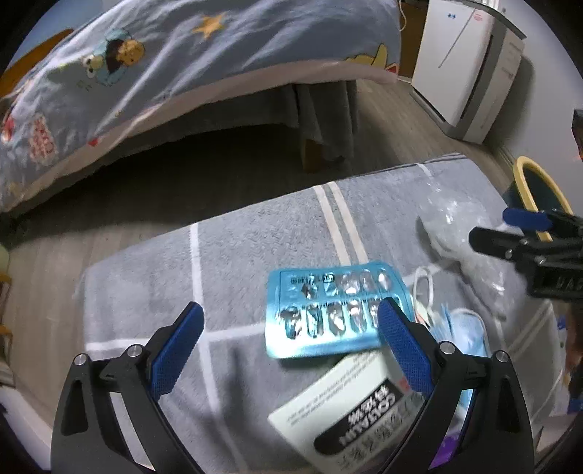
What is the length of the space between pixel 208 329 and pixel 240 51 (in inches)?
12.77

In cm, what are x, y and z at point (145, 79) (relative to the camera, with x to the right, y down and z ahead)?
(-23.7, -26.1, 23.2)

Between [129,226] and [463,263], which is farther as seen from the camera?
[129,226]

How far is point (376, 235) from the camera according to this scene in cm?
18.0

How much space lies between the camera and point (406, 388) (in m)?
0.108

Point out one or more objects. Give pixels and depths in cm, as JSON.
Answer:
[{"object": "grey rug", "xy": [254, 248], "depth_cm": 17.6}, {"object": "blue blister pack", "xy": [338, 310], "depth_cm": 13.4}, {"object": "white medicine box", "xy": [346, 408], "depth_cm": 10.5}, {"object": "blue face mask", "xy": [466, 335], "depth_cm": 10.0}]

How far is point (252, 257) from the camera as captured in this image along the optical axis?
0.565ft

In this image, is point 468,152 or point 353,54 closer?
point 353,54

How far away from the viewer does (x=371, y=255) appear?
172 millimetres

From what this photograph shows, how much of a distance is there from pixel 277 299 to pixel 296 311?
0.016m

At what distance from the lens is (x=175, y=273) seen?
16.5 cm

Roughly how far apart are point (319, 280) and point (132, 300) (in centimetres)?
15.7

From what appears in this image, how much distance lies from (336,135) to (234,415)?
462mm

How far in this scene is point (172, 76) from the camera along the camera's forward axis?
0.234 meters

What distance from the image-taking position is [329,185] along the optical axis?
204mm

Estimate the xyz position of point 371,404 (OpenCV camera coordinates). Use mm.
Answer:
(49, 101, 105)

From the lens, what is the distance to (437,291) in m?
0.156
